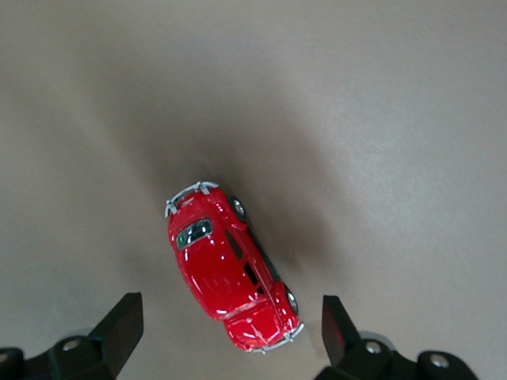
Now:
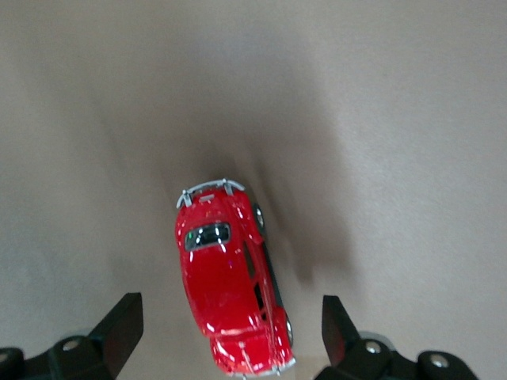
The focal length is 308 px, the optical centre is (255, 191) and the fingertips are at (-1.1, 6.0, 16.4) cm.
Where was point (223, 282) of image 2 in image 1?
[218, 269]
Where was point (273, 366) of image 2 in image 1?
[284, 334]
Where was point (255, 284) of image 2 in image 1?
[245, 264]
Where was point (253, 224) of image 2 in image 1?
[233, 214]
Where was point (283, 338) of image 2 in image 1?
[286, 307]
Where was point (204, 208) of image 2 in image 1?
[187, 211]
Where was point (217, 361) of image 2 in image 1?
[235, 341]
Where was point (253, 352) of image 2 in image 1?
[262, 325]
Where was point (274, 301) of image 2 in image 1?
[270, 276]
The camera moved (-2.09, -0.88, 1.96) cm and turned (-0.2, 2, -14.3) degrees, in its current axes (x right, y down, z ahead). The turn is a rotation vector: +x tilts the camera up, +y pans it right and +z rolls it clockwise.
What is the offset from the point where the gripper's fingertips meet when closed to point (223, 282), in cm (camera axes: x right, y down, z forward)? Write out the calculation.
Match in image 1: (218, 269)
Lens distortion: small
Without the rotation = (218, 269) rotated by (0.2, -2, 14.3) degrees = (189, 255)
Shift in x = 189 − 223 = -34 px
Pixels from centre = 189 − 255 = -66 px
Depth = (focal length × move right − pixels from centre × move ahead) / shift = (308 × (-2.09) − (-66) × 1.96) / (-34) = (-643.72 − (-129.36)) / (-34) = -514.36 / (-34) = 15.1 cm
Right of the camera = (x − centre x) × depth / focal length = (223 − 255) × 15.1 / 308 = -1.6 cm
Down from the camera = (y − centre y) × depth / focal length = (282 − 191) × 15.1 / 308 = 4.5 cm
Offset = (right, down, depth) − fingertips = (-1.6, 4.5, 15.1) − (-1.1, 6.0, 16.4) = (-0.5, -1.5, -1.3) cm
Would the fingertips close on that exact spot? maybe
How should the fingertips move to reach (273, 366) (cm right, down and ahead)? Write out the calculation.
Match in image 1: (284, 334)
Lens distortion: small
Without the rotation = (284, 334) rotated by (0.2, -2, 14.3) degrees = (237, 334)
Shift in x = 237 − 273 = -36 px
Pixels from centre = 237 − 255 = -18 px
Depth = (focal length × move right − pixels from centre × move ahead) / shift = (308 × (-2.09) − (-18) × 1.96) / (-36) = (-643.72 − (-35.28)) / (-36) = -608.44 / (-36) = 16.9 cm
Right of the camera = (x − centre x) × depth / focal length = (273 − 255) × 16.9 / 308 = 1.0 cm
Down from the camera = (y − centre y) × depth / focal length = (366 − 191) × 16.9 / 308 = 9.6 cm
Offset = (right, down, depth) − fingertips = (1.0, 9.6, 16.9) − (-1.1, 6.0, 16.4) = (2.1, 3.6, 0.5) cm
Would the fingertips close on that exact spot? no
